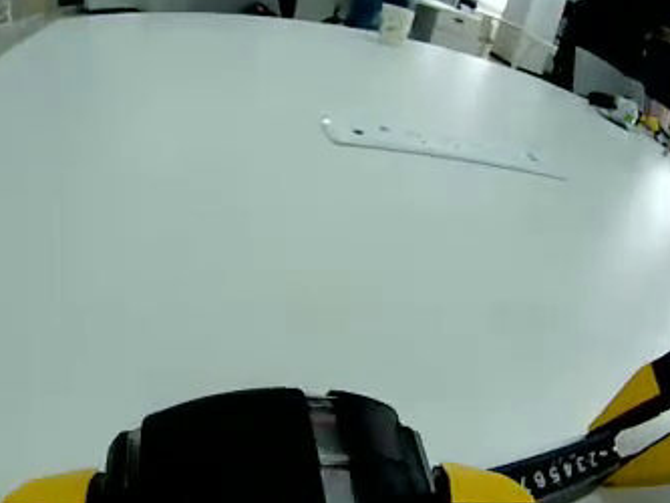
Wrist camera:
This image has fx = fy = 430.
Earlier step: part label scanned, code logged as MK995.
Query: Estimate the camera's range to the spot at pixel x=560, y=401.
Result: About 21.0 cm
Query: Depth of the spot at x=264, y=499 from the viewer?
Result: About 6.8 cm
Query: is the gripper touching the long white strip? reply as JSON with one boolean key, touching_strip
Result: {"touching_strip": false}
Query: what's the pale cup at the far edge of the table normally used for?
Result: holding drinks
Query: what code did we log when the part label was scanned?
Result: The logged code was MK995.
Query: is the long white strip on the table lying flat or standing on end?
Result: lying flat
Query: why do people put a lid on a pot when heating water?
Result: The lid traps heat and steam, so the water heats up faster.
